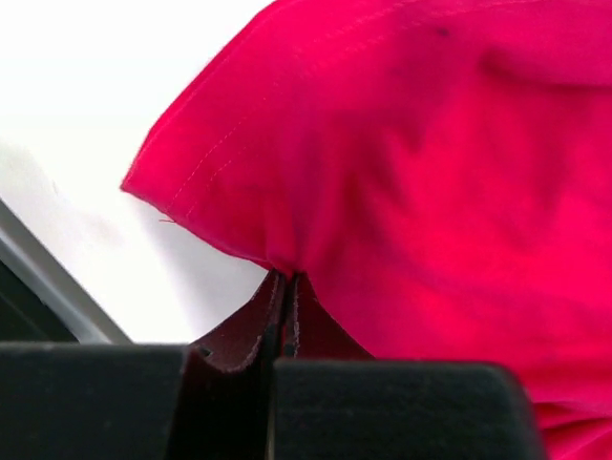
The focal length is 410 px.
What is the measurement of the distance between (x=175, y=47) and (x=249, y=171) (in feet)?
0.137

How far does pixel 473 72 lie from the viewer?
0.114m

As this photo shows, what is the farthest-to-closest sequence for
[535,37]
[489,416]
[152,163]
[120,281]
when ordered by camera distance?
[120,281]
[152,163]
[535,37]
[489,416]

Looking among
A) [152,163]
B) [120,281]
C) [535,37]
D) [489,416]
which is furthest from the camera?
[120,281]

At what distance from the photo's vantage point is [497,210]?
13.4 centimetres

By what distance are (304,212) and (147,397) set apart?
0.360 ft

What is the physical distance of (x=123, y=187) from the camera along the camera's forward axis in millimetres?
137

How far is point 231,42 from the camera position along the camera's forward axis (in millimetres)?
115

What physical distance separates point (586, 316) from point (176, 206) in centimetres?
15.2

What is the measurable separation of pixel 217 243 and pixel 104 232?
4.4 centimetres

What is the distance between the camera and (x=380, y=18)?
0.110 meters

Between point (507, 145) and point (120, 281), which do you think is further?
point (120, 281)

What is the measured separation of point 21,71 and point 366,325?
14.1 centimetres

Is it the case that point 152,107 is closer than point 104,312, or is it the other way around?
point 152,107

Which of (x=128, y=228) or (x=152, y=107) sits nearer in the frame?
(x=152, y=107)

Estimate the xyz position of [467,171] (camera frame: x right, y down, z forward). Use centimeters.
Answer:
(5.1, -1.8, 12.8)

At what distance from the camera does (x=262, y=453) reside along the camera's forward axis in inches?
2.66

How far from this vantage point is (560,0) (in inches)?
4.11

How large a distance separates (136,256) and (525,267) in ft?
0.464

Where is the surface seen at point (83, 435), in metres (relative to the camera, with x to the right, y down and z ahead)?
(-0.016, 0.015, 0.029)

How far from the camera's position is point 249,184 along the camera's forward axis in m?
0.136

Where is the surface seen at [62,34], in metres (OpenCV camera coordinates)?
(-0.069, -0.056, 0.116)

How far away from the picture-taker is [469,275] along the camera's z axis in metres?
0.143
